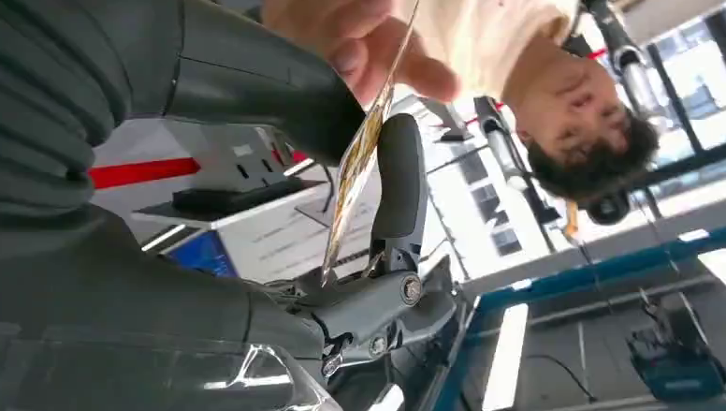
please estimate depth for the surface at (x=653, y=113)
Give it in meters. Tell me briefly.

The estimated depth of the surface at (x=653, y=113) from the camera is 1.55 m.

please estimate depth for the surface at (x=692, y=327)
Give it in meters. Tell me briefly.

The estimated depth of the surface at (x=692, y=327) from the camera is 1.62 m.

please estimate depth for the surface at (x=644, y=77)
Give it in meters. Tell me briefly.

The estimated depth of the surface at (x=644, y=77) from the camera is 1.55 m.

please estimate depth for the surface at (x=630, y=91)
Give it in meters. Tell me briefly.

The estimated depth of the surface at (x=630, y=91) from the camera is 1.57 m.

